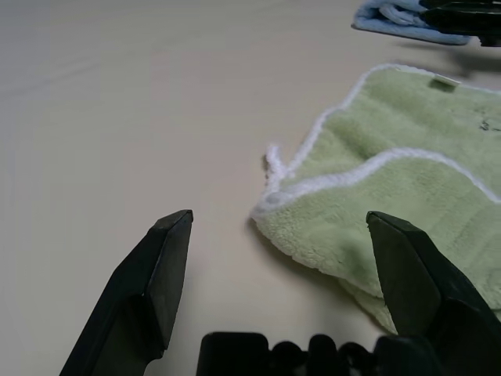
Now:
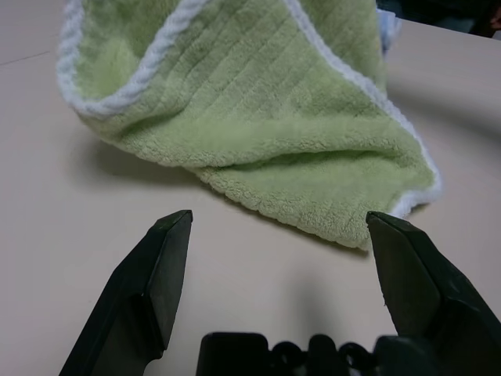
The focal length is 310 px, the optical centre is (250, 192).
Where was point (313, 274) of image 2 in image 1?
hidden
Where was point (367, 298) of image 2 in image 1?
hidden
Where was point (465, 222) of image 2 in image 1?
out of view
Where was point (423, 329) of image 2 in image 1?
on the gripper
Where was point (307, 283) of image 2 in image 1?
hidden
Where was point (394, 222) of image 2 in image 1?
on the gripper
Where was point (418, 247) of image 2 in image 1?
on the gripper
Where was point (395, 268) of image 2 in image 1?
on the gripper
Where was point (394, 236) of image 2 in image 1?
on the gripper
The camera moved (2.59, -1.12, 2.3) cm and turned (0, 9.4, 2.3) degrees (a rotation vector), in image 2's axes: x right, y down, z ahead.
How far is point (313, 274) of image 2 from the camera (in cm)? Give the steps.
Match in image 1: hidden, so can't triangulate
Depth by eye ≈ 18.7 cm
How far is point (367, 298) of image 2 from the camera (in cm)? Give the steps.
Match in image 1: hidden, so can't triangulate
Depth by eye ≈ 18.0 cm
